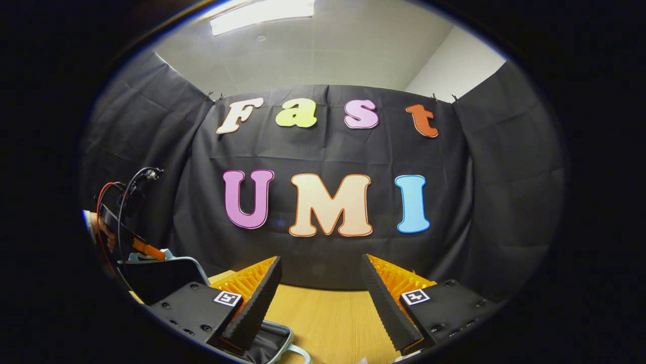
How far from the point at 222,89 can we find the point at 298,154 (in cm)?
266.1

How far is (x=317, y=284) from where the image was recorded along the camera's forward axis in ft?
2.14

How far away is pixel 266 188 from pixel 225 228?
13.26 inches

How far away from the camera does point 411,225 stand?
2.246 ft

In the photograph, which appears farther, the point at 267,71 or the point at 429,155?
the point at 267,71

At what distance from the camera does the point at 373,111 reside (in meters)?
0.84

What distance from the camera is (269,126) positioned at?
33.09 inches

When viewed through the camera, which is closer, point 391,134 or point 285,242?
point 285,242

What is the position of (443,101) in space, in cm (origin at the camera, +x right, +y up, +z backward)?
(94.1, 75.0, -82.4)

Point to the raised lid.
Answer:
(161, 278)

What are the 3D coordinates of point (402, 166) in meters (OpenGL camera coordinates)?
(0.416, 0.115, -0.760)

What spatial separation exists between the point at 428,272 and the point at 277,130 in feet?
4.06

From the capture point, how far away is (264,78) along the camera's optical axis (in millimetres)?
1840

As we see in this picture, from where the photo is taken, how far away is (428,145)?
2.522 ft

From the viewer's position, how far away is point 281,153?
0.79 meters

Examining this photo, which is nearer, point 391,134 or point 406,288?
point 406,288

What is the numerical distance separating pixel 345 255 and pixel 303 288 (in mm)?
287

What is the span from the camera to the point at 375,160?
778 millimetres
